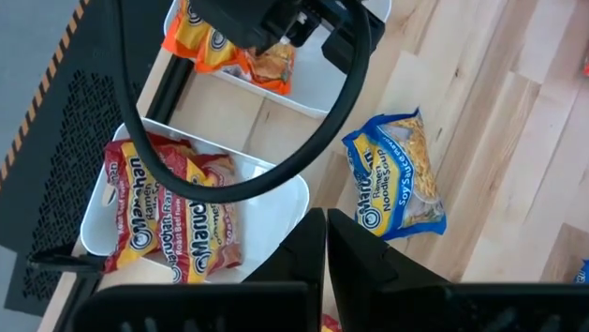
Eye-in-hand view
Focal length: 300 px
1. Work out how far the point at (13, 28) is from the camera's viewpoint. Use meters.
1.25 m.
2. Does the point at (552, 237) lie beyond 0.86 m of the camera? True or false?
False.
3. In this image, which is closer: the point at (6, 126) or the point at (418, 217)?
That would be the point at (418, 217).
